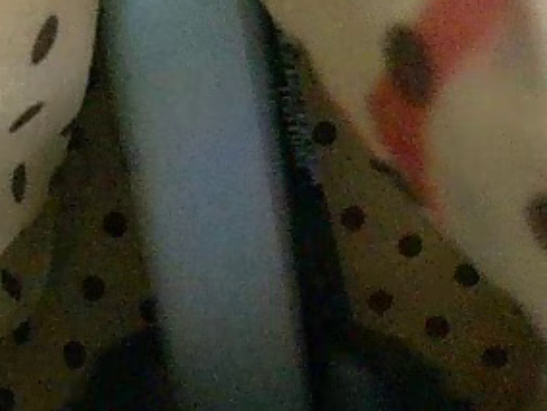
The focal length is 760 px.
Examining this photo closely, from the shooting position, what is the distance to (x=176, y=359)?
8.1cm

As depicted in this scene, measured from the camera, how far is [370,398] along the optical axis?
2.99 inches

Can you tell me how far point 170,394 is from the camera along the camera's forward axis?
7.7 cm

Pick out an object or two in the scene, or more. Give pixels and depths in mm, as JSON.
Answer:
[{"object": "light green marker", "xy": [199, 188], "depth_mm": 80}]

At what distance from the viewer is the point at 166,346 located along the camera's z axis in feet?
0.27

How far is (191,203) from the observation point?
80 mm
